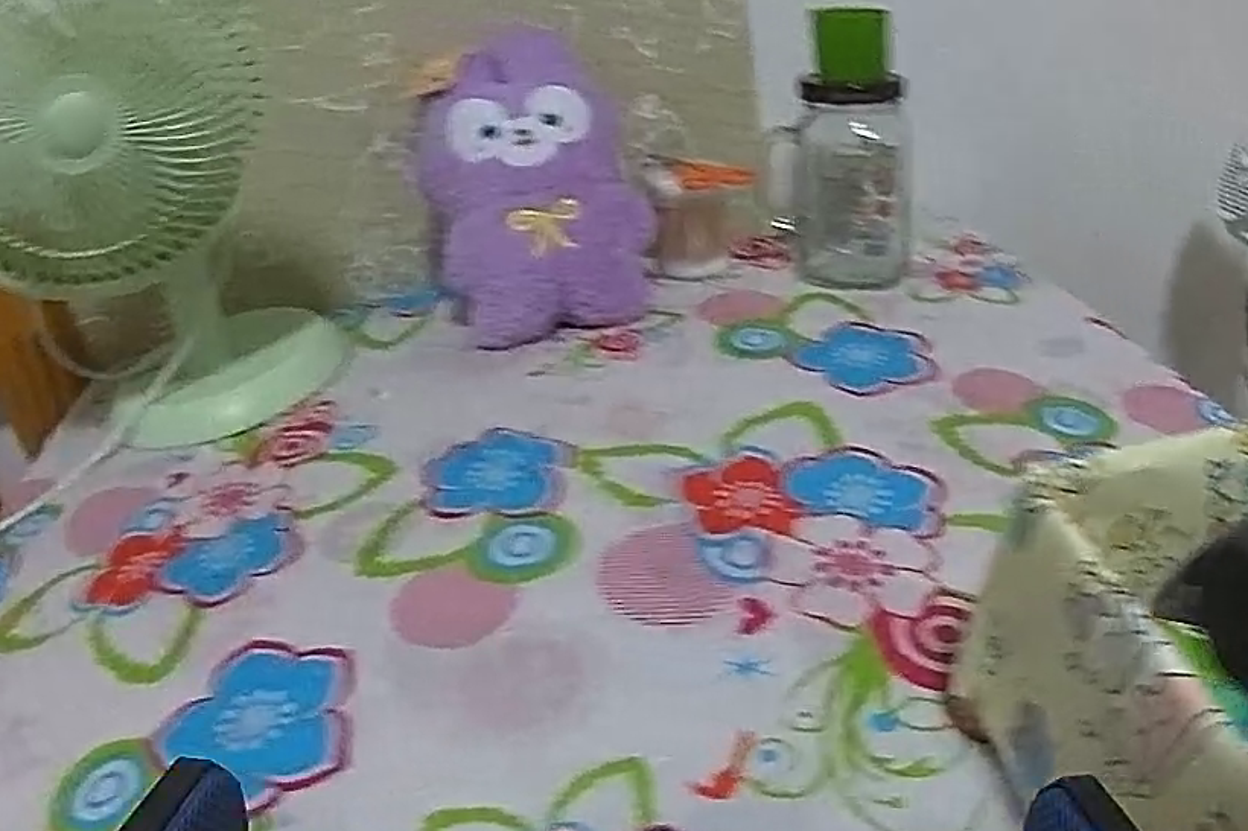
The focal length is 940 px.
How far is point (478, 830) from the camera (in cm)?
28.6
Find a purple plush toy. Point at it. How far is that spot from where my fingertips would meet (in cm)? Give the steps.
Where the fingertips would meet: at (627, 745), depth ≈ 13.1 cm
Purple plush toy: at (545, 230), depth ≈ 56.7 cm
Forward = object depth − fingertip depth = 56.7 − 13.1 = 43.6 cm
Right of the fingertips ≈ -5.2 cm
Down from the fingertips ≈ -20.3 cm
Straight-line distance = √(forward² + right² + down²) = √(43.6² + (-5.2)² + (-20.3)²) = 48.4 cm
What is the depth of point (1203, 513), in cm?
25.4
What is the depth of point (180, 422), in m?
0.54
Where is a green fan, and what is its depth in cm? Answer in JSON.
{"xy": [81, 93], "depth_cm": 37.7}
